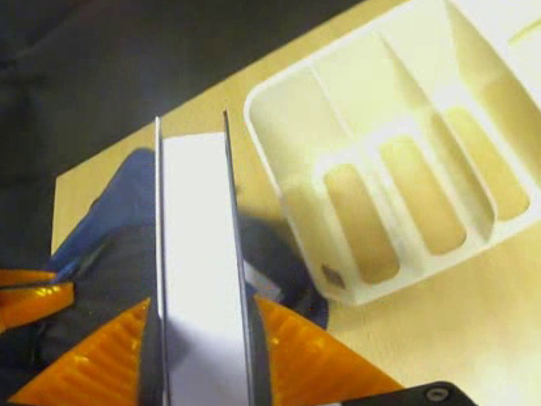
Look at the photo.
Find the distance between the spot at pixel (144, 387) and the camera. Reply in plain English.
The camera is separated from the spot at pixel (144, 387) by 99 millimetres.
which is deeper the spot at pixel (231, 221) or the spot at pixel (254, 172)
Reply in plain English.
Seen from the camera, of the spot at pixel (231, 221) and the spot at pixel (254, 172) the further one is the spot at pixel (254, 172).
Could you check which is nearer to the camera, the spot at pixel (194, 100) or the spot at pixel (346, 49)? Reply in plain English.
Comparing the spot at pixel (194, 100) and the spot at pixel (346, 49), the smaller distance from the camera belongs to the spot at pixel (346, 49).
